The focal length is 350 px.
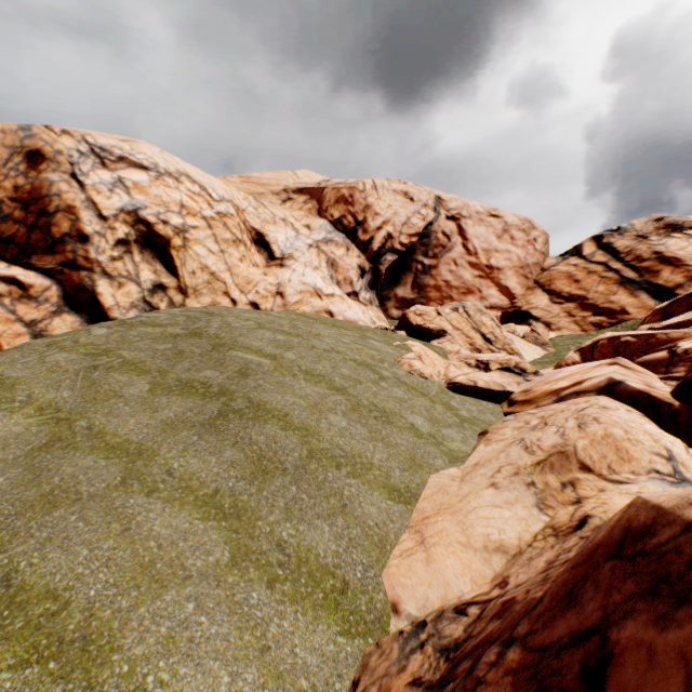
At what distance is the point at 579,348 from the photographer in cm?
1920

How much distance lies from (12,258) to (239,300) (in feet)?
37.7

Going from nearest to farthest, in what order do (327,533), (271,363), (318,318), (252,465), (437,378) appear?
1. (327,533)
2. (252,465)
3. (271,363)
4. (437,378)
5. (318,318)

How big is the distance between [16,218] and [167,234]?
6.66 meters

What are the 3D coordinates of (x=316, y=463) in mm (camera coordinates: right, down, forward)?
(-759, 2996, 8836)

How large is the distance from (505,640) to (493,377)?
567 inches

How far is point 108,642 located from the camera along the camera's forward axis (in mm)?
4719

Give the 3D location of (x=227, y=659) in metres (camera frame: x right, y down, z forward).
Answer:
(-1.67, 4.41, 4.88)

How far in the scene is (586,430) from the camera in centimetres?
841

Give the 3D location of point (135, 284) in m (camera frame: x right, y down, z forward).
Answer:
(-11.42, -3.32, 18.78)

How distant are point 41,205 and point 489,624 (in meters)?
23.8

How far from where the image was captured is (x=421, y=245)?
123ft

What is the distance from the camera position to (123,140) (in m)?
23.0

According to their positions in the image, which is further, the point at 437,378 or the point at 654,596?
the point at 437,378

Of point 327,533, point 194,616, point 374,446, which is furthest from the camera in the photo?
point 374,446

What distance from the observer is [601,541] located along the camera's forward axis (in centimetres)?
318

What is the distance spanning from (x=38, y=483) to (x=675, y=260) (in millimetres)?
44957

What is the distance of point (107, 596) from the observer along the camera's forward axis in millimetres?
5281

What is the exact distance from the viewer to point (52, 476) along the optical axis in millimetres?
7715

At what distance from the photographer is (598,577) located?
9.48 feet

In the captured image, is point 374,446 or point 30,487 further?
point 374,446

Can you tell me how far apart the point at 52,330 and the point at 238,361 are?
1065 cm

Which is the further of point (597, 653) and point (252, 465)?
point (252, 465)
